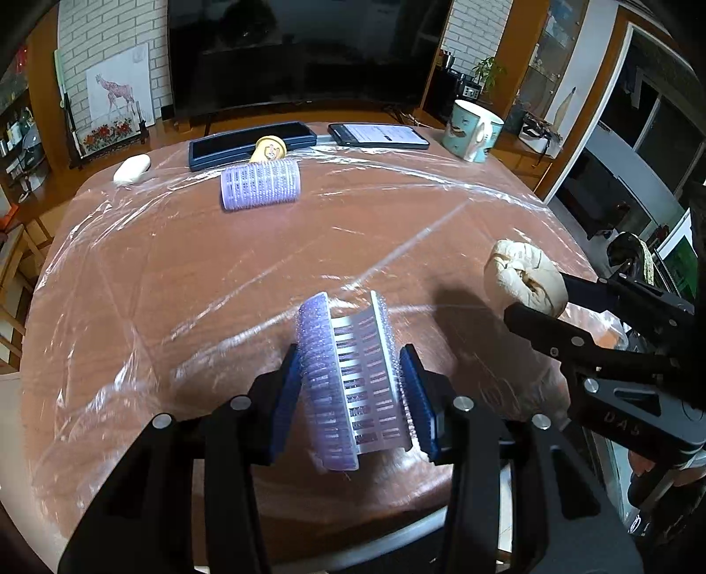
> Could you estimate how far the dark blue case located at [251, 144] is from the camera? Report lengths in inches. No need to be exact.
10
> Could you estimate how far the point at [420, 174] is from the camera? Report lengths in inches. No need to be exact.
12
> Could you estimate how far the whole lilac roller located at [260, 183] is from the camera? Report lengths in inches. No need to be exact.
8
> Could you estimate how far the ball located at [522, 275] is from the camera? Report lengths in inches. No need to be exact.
5
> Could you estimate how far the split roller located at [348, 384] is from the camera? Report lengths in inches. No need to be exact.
4
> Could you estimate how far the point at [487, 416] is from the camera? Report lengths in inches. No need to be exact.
3
